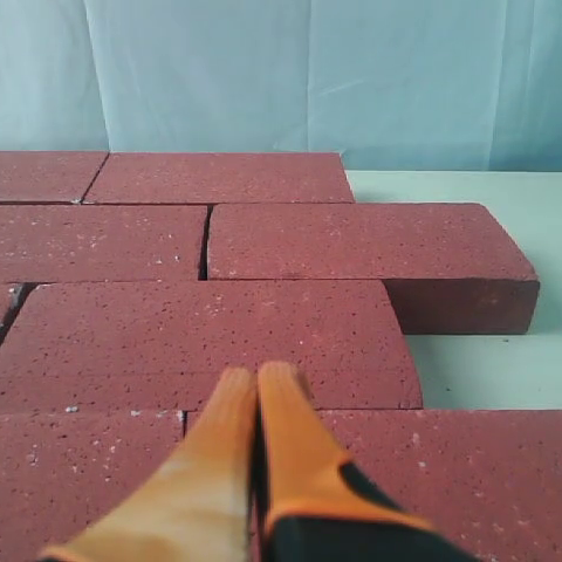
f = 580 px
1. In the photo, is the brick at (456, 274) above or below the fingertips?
above
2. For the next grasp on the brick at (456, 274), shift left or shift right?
right
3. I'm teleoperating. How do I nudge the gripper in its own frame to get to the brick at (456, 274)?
right: 14.0 cm, down: 8.2 cm, forward: 27.7 cm
